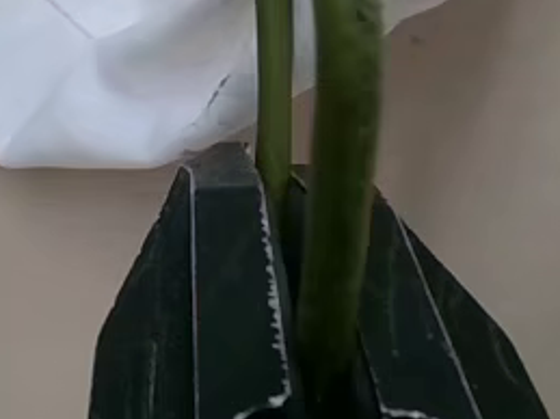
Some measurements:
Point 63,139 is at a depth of 13 cm.
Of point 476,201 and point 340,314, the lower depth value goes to point 340,314.
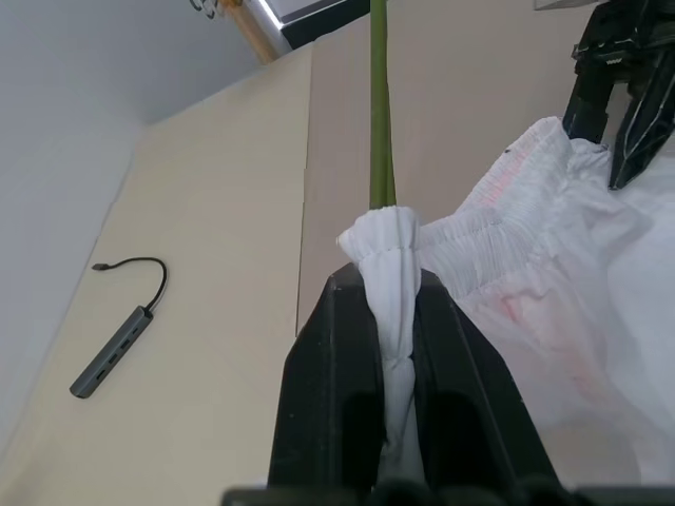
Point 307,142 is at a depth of 53 cm.
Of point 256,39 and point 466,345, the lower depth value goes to point 466,345.
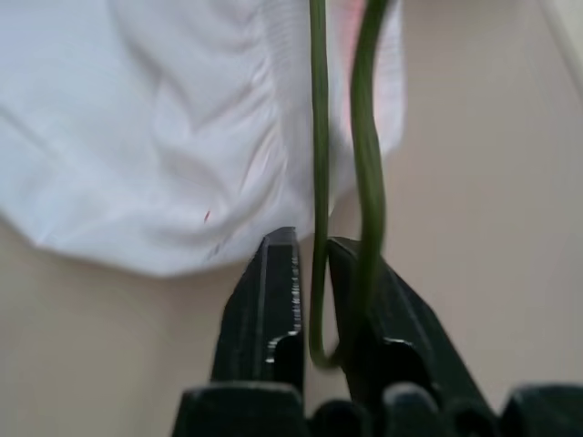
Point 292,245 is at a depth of 8 cm.
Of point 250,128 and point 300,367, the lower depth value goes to point 300,367.
